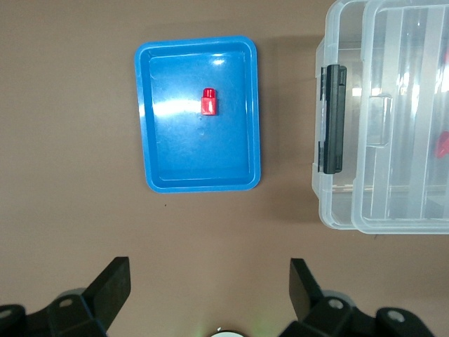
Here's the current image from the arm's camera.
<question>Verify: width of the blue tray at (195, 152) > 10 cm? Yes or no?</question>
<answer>yes</answer>
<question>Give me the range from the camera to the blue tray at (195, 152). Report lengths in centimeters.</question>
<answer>approximately 64.3 cm</answer>
